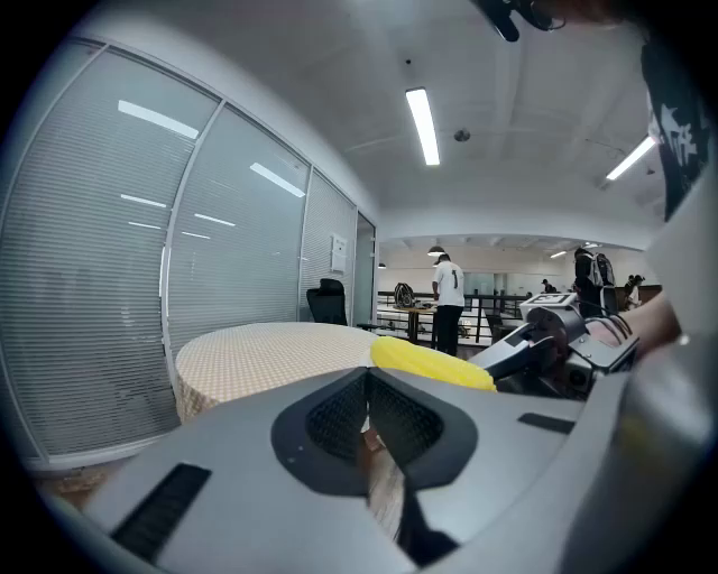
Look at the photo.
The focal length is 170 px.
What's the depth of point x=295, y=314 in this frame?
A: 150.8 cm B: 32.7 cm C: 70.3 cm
A
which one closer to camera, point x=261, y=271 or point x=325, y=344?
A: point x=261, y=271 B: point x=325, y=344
B
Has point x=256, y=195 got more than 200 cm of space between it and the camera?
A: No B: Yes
A
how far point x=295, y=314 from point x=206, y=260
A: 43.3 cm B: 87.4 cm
B
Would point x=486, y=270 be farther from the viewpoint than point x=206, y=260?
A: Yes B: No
A
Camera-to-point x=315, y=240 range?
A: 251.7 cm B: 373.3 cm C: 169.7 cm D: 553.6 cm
C
